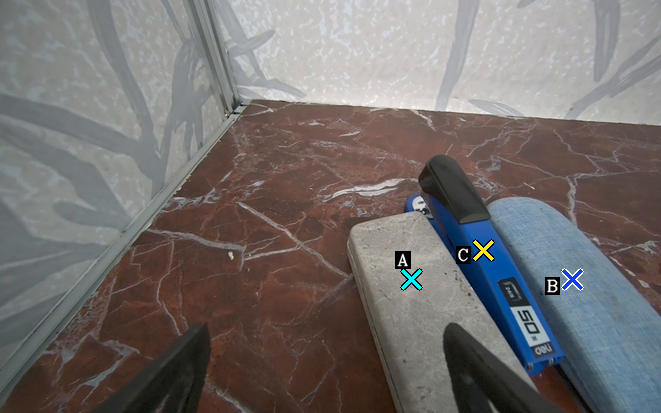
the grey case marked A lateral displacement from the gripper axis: Right: 6 centimeters.
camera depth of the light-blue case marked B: 15 centimeters.
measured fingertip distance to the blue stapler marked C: 12 centimeters.
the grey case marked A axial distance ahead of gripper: 6 centimeters.
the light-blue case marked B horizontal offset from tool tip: Right: 16 centimeters.
